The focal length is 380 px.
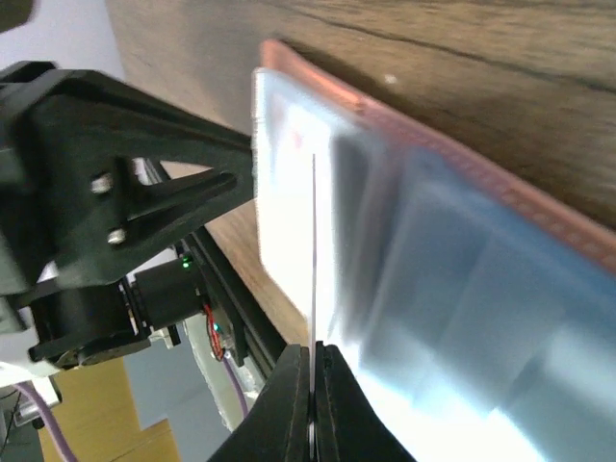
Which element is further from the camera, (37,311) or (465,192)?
(37,311)

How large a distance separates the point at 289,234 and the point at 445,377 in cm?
7.5

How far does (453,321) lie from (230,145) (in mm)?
99

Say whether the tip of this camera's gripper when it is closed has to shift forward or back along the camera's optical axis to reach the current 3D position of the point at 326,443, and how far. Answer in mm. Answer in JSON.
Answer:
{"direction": "back", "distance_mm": 38}

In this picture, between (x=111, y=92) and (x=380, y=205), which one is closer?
(x=380, y=205)

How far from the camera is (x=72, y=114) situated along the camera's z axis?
111 millimetres

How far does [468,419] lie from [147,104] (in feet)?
0.470

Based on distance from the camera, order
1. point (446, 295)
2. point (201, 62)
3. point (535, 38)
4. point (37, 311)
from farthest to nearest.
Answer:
point (37, 311), point (201, 62), point (446, 295), point (535, 38)

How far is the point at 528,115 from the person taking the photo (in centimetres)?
6.5

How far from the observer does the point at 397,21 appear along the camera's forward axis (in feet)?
0.273

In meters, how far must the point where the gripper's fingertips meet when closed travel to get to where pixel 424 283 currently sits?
0.035

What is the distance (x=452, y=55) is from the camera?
0.074 metres

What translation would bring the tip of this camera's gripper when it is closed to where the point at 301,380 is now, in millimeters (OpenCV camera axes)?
(-2, -5, -21)

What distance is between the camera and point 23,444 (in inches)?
29.39

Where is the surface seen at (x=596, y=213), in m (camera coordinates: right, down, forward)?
(0.048, -0.003, 0.061)

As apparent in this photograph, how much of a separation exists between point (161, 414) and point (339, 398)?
12.763 ft

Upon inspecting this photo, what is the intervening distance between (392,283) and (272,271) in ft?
0.268

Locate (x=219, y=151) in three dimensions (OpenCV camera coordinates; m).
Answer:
(-0.032, -0.029, 0.138)

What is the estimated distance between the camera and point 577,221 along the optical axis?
0.205ft

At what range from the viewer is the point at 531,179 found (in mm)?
68

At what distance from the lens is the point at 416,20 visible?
0.079 m

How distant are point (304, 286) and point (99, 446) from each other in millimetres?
3776

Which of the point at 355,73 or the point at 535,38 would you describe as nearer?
the point at 535,38

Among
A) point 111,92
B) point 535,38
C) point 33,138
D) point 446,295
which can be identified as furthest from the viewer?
point 111,92

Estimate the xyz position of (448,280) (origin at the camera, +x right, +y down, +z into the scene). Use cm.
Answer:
(3.1, 1.1, 8.2)

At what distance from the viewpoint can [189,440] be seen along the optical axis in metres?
3.188

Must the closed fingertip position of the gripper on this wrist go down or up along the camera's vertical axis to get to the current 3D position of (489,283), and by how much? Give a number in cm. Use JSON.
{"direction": "up", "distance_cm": 2.4}
